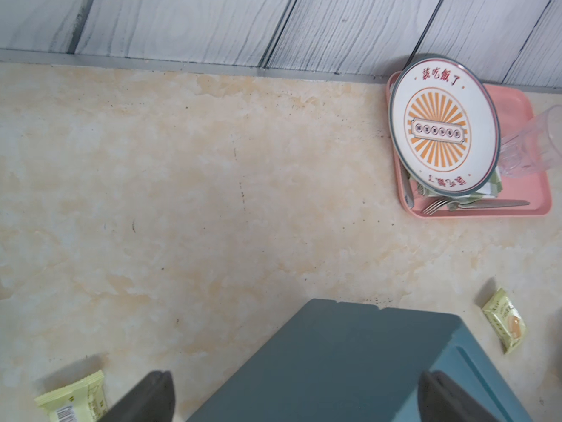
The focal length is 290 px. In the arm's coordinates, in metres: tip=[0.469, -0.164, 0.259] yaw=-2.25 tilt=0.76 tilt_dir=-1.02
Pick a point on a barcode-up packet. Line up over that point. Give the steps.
Barcode-up packet: pixel (75, 405)
Where the gripper would land: (221, 316)
Gap right in the image ≈ -0.128 m
Gap up in the image ≈ -0.067 m
Image right, in the arm's axes = (cos(yaw), sin(yaw)) = (cos(-2.25), sin(-2.25)) = (-0.628, -0.778)
Image up, in the arm's axes = (-sin(yaw), cos(yaw)) = (0.778, -0.628)
Move = gap right × image right + gap up × image up = -0.128 × (-0.628, -0.778) + (-0.067) × (0.778, -0.628) = (0.028, 0.142) m
Target = tip + move = (0.469, -0.164) + (0.028, 0.142) = (0.497, -0.022) m
Distance to move = √(0.028² + 0.142²) = 0.145 m
Lined up already (within 0.02 m)? 0.145 ≥ 0.02, so no
